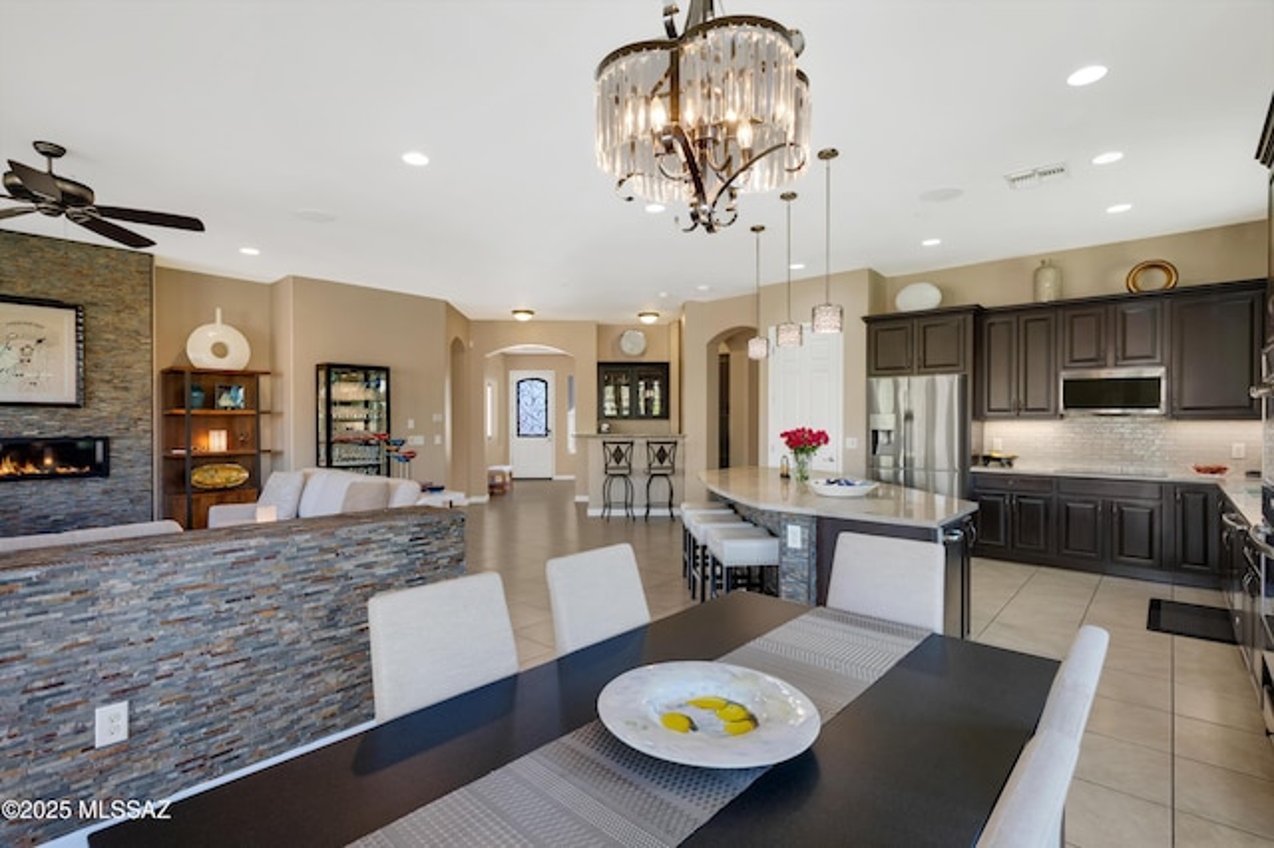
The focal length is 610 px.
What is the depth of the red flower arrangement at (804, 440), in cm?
430.9
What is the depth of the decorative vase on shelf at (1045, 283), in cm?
552.3
